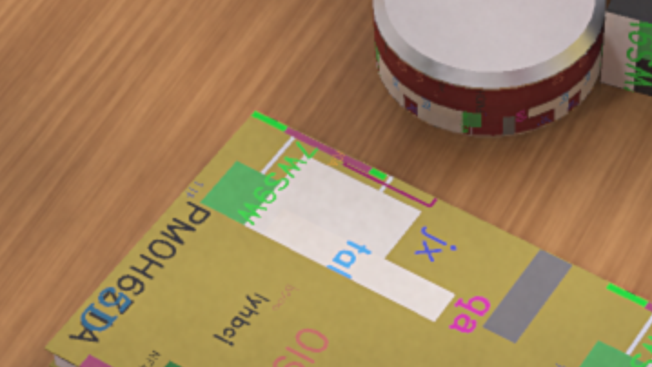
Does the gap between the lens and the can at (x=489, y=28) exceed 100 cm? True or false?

False

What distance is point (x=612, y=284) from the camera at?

About 76.7 cm

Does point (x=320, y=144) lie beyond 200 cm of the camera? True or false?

False

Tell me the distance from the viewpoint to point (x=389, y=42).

About 81.3 cm

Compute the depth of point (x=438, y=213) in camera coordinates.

About 78.9 cm

